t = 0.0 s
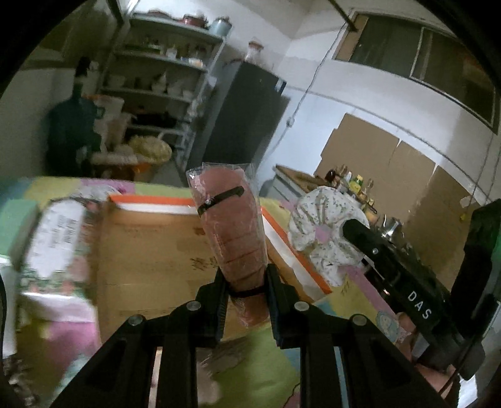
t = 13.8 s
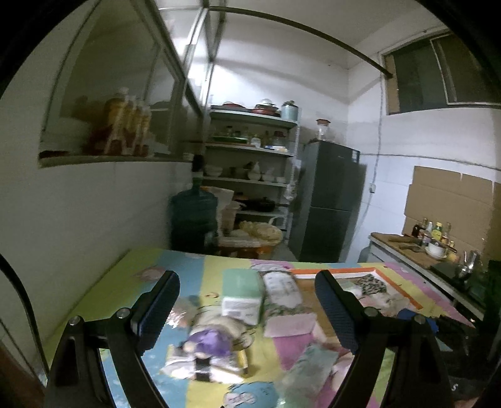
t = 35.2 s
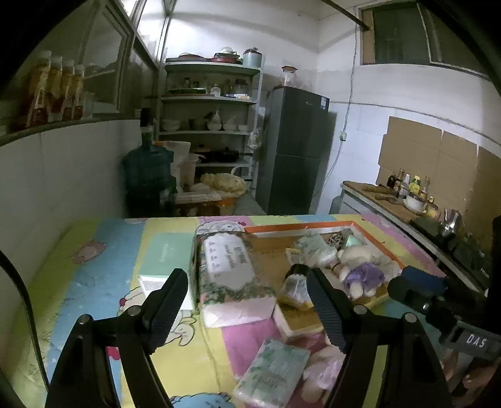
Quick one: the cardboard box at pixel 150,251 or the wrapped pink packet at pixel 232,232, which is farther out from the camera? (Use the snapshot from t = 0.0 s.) cardboard box
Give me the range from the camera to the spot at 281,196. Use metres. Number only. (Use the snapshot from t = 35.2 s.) 2.09
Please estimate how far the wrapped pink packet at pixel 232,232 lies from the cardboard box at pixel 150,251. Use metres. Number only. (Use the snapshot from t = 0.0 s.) 0.17
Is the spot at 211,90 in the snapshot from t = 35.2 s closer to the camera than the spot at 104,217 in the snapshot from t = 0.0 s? No.
